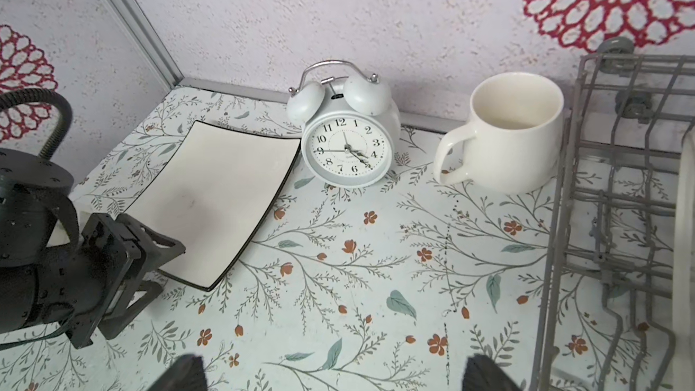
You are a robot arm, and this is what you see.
Held up as a printed transparency and seen from its printed side, which side of the white alarm clock would the white mug be on, right or left? Answer: right
Someone named the side of the white mug that the white alarm clock is on and got it wrong. Which side did they name, left or right? Answer: right
